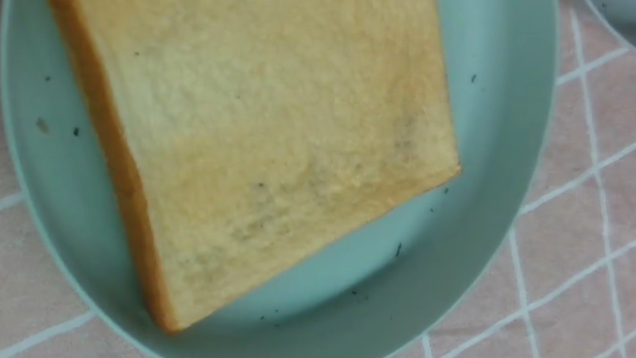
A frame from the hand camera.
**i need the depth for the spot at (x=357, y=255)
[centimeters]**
30 centimeters.

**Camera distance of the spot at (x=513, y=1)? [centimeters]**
31 centimeters.

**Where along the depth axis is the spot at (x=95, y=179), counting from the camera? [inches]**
9 inches.

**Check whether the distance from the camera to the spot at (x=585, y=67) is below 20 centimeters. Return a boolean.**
False

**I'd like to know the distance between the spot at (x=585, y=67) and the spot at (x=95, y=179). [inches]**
8 inches.

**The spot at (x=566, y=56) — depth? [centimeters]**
35 centimeters.

